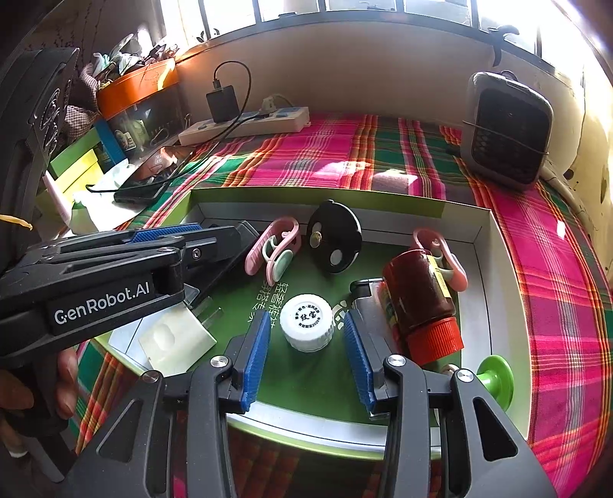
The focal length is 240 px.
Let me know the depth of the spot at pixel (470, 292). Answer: Roughly 5 in from the viewpoint.
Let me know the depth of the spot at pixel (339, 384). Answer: Roughly 4 in from the viewpoint.
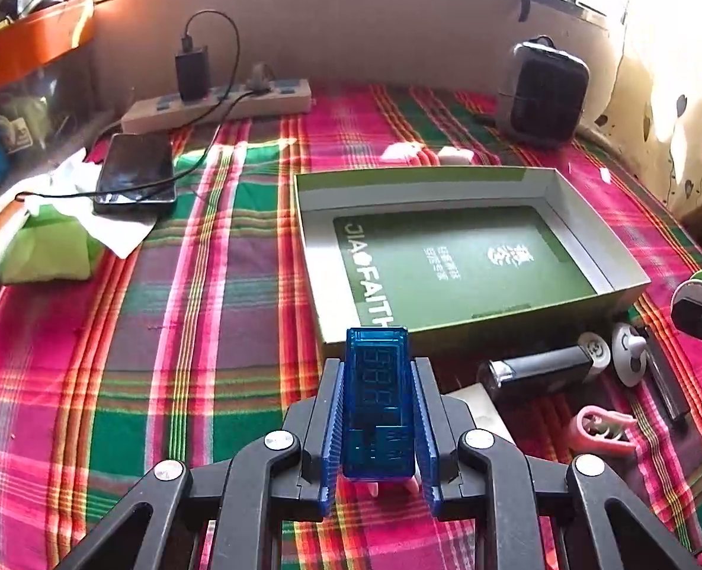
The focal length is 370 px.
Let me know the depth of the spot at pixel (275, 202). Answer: Roughly 11 in from the viewpoint.
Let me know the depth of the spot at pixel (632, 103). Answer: Roughly 18 in from the viewpoint.
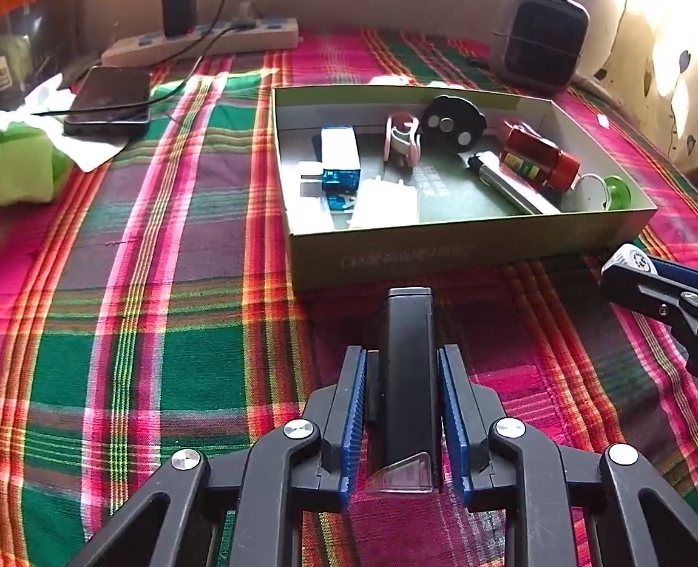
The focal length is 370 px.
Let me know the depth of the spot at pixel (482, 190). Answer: Roughly 9 in from the viewpoint.
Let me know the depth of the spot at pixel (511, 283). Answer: Roughly 7 in from the viewpoint.
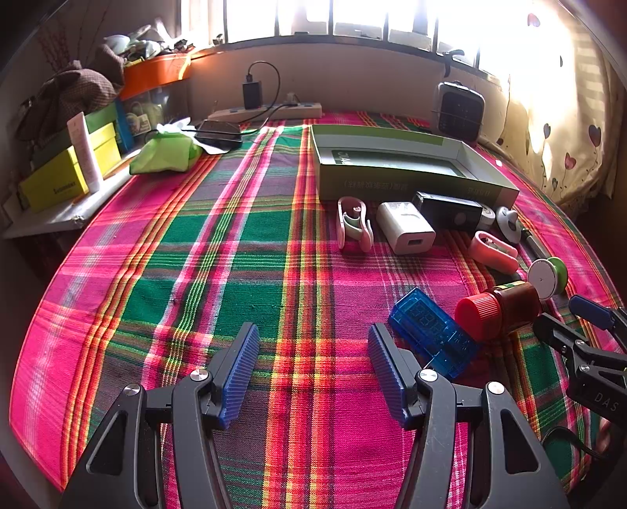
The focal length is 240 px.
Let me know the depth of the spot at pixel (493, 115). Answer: Roughly 18 in from the viewpoint.
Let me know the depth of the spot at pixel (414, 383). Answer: Roughly 3 in from the viewpoint.
